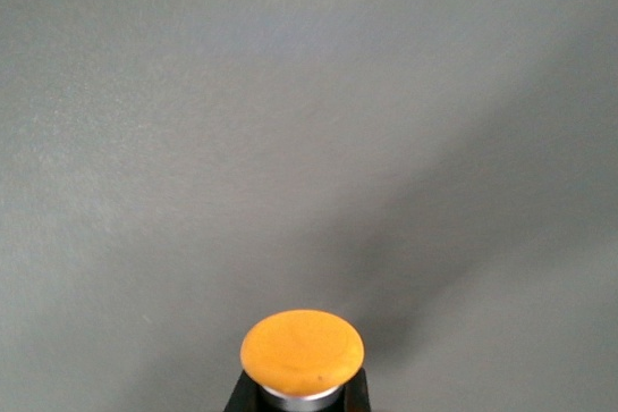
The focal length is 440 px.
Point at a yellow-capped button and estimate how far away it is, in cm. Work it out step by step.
Pixel: (301, 352)
Opposite edges: (240, 353), (363, 353)
Size in the image = 363 - 240 = 123 px
Real size: about 4.0 cm
Distance = focal length * real size / size in the image = 440 * 4.0 / 123 = 14.3 cm
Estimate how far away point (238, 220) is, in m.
0.206
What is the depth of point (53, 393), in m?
0.231
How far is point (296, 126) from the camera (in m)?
0.194
